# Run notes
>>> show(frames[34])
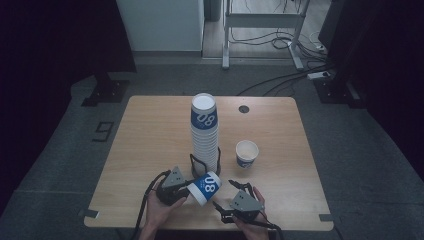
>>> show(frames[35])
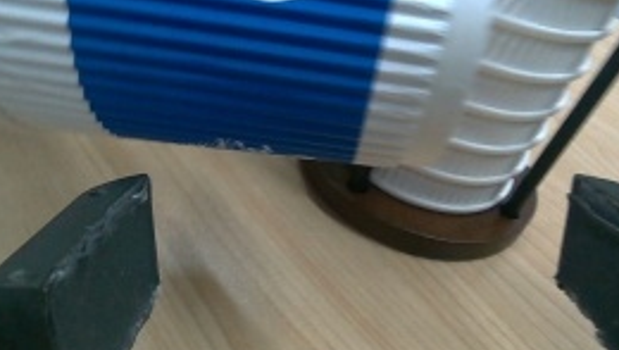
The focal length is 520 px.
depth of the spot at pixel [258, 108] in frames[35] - 9.2 cm.
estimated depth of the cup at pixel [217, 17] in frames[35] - 8.3 cm.
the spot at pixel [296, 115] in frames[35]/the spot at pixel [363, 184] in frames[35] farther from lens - The spot at pixel [363, 184] in frames[35].
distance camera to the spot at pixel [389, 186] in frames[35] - 19.6 cm.
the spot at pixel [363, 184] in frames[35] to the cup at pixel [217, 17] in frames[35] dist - 12.2 cm.
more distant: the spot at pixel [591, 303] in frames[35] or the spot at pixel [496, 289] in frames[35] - The spot at pixel [496, 289] in frames[35].
